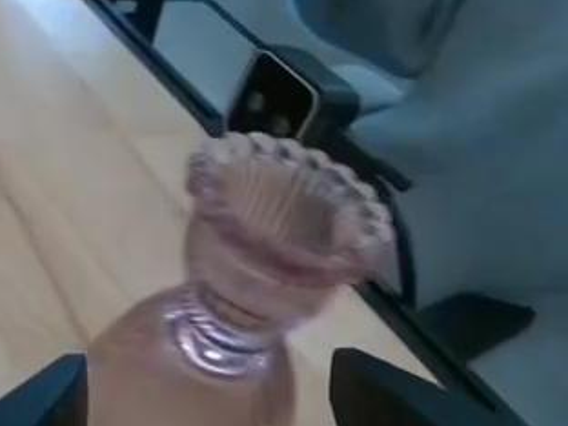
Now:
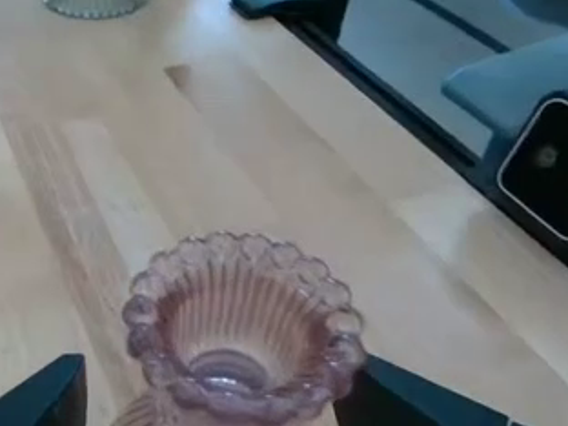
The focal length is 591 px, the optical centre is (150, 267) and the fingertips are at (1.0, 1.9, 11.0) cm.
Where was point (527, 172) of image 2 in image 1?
[243, 116]
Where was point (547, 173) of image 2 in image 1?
[256, 117]
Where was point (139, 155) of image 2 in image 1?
out of view
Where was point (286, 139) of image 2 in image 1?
[48, 78]
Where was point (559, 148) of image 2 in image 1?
[265, 94]
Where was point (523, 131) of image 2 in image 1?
[242, 80]
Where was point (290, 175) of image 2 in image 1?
[43, 107]
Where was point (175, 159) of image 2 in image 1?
out of view
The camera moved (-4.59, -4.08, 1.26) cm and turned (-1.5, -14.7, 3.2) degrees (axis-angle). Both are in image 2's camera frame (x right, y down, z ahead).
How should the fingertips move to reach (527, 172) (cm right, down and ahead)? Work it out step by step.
Same point in image 1: (243, 116)
Lens distortion: small
Corrected for the turn = (243, 116) rotated by (1.5, 14.7, -3.2) degrees = (400, 77)
Shift in x = 400 - 527 = -127 px
Pixels from centre = 400 - 150 = 250 px
Depth = (focal length × move right - pixels from centre × move ahead) / shift = (591 × (-4.59) - 250 × 1.26) / (-127) = (-2712.69 - 315) / (-127) = -3027.69 / (-127) = 23.8 cm
Right of the camera = (x - centre x) × depth / focal length = (527 - 150) × 23.8 / 591 = 15.2 cm
Down from the camera = (y - centre y) × depth / focal length = (172 - 267) × 23.8 / 591 = -3.8 cm
Offset = (right, down, depth) - fingertips = (15.2, -3.8, 23.8) - (1.0, 1.9, 11.0) = (14.2, -5.7, 12.8) cm
Is that point where the fingertips would close? no
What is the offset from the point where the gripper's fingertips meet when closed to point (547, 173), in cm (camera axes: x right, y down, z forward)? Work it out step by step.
Same point in image 1: (256, 117)
Lens distortion: small
Corrected for the turn = (256, 117) rotated by (1.5, 14.7, -3.2) degrees = (415, 76)
Shift in x = 415 - 547 = -132 px
Pixels from centre = 415 - 150 = 265 px
Depth = (focal length × move right - pixels from centre × move ahead) / shift = (591 × (-4.59) - 265 × 1.26) / (-132) = (-2712.69 - 333.9) / (-132) = -3046.59 / (-132) = 23.1 cm
Right of the camera ≈ 15.7 cm
Down from the camera ≈ -3.7 cm
Offset = (right, down, depth) - fingertips = (15.7, -3.7, 23.1) - (1.0, 1.9, 11.0) = (14.7, -5.6, 12.1) cm
Is that point where the fingertips would close? no
